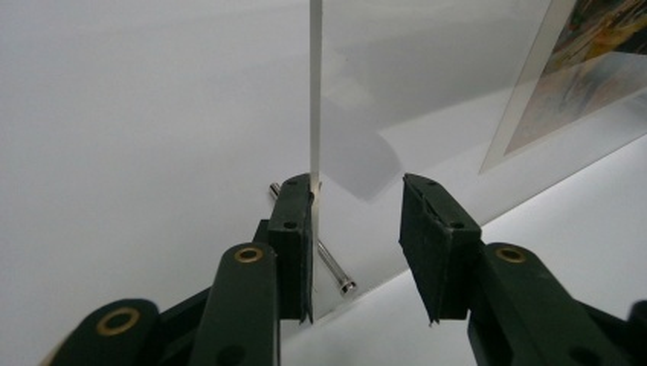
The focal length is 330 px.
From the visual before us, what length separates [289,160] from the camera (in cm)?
19.0

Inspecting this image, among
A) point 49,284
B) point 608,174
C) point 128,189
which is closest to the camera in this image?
point 49,284

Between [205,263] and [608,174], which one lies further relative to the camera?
[608,174]

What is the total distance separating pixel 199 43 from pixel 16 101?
0.12m

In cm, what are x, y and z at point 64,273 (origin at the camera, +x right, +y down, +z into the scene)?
(-10.8, 3.8, 13.7)

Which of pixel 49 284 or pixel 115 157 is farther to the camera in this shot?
pixel 115 157

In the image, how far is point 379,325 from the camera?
0.466ft

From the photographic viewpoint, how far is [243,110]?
208 millimetres

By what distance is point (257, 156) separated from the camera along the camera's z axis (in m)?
0.19

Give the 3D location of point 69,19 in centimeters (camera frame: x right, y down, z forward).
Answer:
(-18.5, -12.0, 24.0)

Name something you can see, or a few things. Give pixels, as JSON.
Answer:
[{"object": "metal pin", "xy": [333, 267]}]

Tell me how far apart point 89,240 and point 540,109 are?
19.8 centimetres

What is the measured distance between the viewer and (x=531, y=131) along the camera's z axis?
0.467 feet

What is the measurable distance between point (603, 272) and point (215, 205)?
0.20m

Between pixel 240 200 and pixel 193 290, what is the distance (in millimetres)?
49

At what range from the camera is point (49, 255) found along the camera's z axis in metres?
0.14

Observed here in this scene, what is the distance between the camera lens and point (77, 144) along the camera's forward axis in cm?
17.6

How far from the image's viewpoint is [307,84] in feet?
0.76
